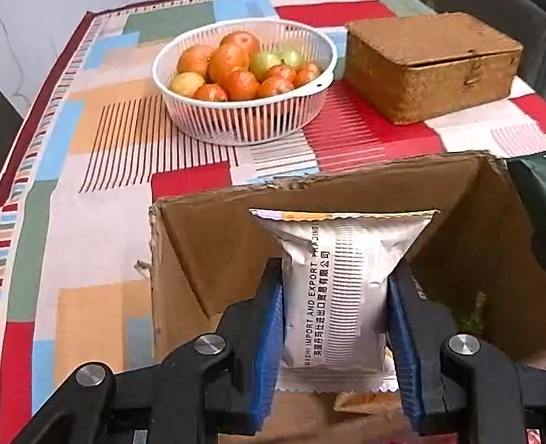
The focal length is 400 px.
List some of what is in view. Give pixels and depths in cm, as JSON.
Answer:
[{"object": "silver packet", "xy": [342, 285], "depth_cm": 10.7}]

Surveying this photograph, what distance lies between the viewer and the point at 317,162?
1.538 feet

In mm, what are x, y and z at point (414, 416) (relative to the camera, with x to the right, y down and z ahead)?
(25, 38, 68)

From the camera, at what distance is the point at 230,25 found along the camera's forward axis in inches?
23.83

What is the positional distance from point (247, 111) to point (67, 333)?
307mm

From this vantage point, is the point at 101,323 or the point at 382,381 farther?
the point at 101,323

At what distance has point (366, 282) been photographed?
10.6 cm

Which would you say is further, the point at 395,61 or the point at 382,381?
the point at 395,61

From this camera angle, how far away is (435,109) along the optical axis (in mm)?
506

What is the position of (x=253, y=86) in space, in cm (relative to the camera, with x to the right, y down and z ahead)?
(-2.6, -16.0, 46.1)

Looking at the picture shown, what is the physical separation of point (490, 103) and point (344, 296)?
56.8cm

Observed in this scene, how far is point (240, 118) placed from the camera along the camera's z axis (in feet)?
1.493

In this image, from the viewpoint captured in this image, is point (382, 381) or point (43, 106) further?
point (43, 106)

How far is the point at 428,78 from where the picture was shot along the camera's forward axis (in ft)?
1.513

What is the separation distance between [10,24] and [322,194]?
1.590 m

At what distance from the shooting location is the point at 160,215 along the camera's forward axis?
23.6 cm

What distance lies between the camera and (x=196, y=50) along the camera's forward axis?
556mm

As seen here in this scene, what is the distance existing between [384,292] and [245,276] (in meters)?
0.205
